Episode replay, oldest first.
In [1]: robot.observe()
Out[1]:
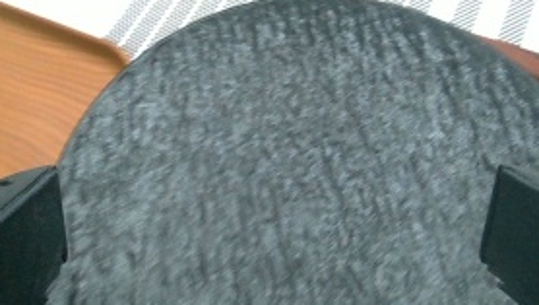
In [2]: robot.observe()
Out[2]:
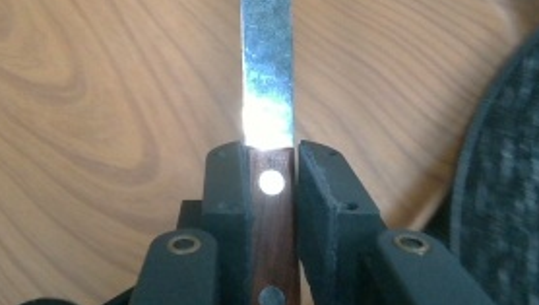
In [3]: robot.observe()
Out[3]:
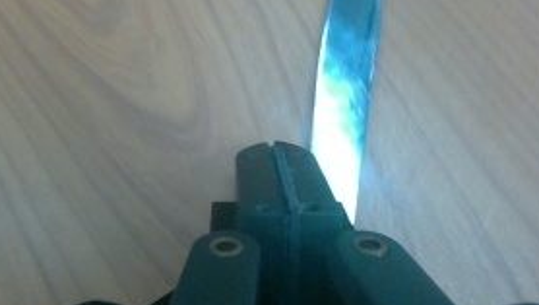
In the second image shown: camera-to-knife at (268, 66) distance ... 10.0 centimeters
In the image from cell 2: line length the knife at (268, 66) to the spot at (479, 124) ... 7.3 centimeters
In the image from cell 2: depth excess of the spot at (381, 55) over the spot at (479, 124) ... 3.0 centimeters
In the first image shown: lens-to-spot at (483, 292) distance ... 15.0 centimeters
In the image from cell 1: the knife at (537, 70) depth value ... 19.1 centimeters
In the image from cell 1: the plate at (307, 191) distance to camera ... 16.9 centimeters
